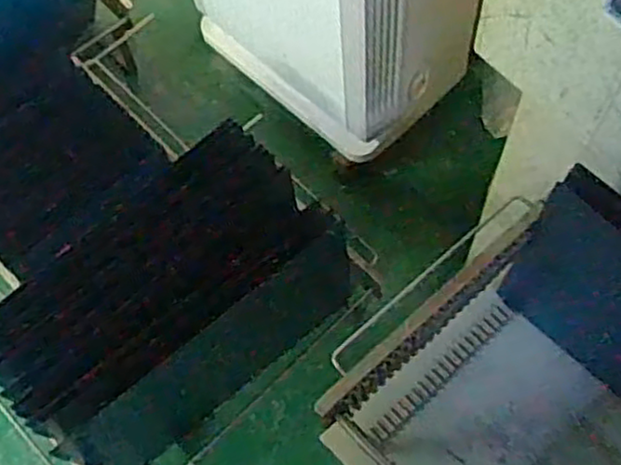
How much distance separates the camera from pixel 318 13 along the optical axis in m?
1.42

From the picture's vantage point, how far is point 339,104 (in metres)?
1.63

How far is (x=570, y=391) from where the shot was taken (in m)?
1.04

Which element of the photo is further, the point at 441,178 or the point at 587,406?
the point at 441,178

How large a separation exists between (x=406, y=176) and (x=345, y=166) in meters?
0.16

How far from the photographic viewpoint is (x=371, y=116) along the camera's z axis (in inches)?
63.99

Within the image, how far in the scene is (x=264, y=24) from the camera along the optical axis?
1645mm

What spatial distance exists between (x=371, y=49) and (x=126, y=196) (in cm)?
57.1

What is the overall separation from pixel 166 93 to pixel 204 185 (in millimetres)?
700

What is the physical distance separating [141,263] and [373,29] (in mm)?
656

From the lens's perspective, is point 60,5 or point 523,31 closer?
point 523,31

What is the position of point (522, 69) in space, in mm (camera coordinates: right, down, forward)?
(258, -199, 869)

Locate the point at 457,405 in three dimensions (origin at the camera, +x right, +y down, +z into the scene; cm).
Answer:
(21.4, 25.3, 103.7)

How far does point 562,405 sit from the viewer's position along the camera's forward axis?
1.03m

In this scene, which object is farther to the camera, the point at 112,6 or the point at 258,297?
the point at 112,6

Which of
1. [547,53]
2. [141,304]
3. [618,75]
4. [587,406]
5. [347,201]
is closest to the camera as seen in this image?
[618,75]

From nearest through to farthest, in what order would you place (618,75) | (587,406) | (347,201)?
(618,75), (587,406), (347,201)

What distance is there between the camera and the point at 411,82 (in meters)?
1.77

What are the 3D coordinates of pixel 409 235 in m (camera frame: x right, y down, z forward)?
(0.252, 0.008, 1.838)

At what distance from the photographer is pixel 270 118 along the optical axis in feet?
6.33

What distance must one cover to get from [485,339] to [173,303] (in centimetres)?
70.3

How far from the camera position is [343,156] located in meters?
1.81

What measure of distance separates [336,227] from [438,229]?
413 mm
